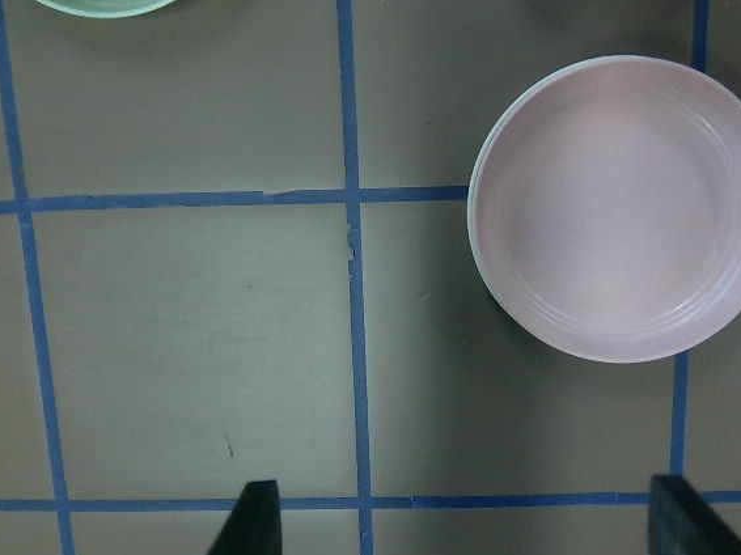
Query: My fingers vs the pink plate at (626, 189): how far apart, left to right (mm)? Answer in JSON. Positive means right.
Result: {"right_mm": 138}
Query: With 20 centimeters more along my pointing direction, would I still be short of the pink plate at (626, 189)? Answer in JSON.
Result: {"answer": true}
